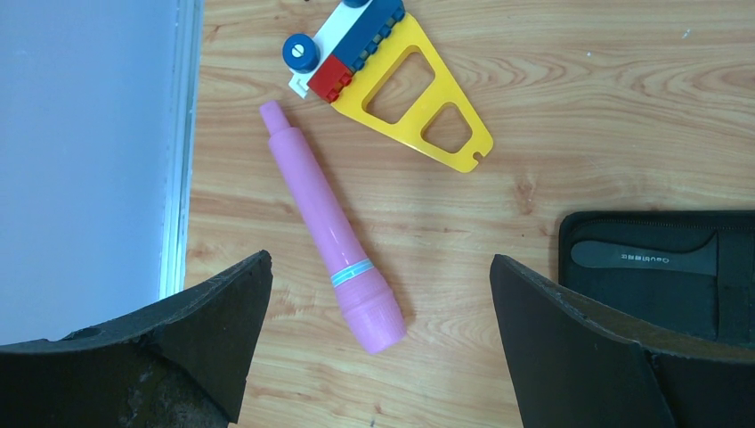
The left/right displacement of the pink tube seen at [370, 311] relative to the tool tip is 0.009 metres left.
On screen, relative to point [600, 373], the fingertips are higher.
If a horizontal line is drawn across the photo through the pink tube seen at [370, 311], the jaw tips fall above it.
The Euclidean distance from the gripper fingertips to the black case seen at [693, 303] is 0.251 metres.
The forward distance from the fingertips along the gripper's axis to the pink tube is 0.049 metres.
